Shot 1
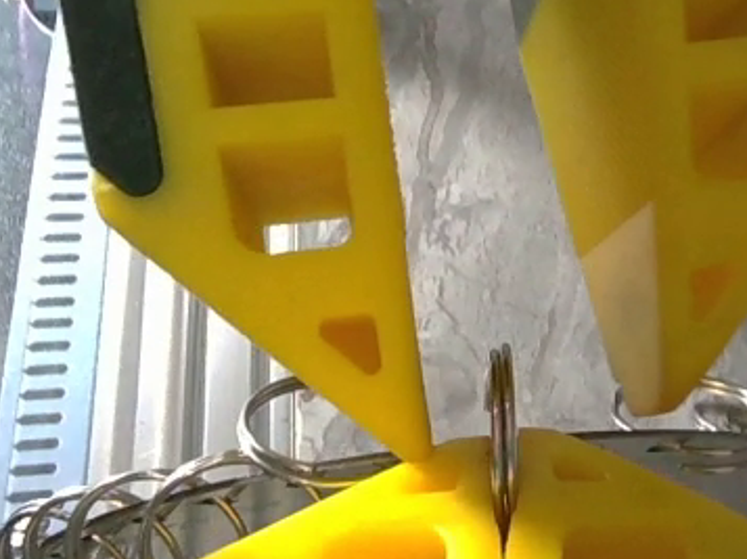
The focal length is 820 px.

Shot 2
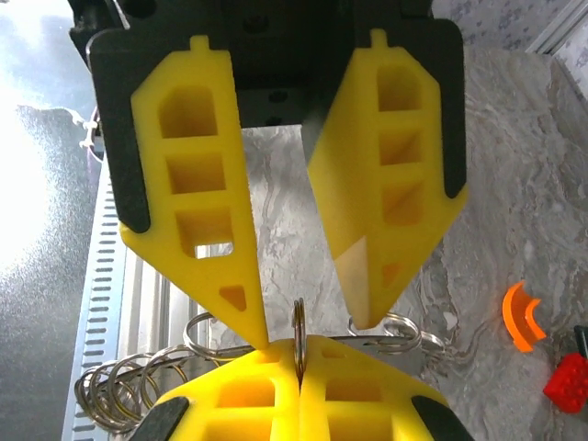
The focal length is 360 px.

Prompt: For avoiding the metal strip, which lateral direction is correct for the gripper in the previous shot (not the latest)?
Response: Right.

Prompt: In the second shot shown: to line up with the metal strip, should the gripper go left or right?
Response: Left.

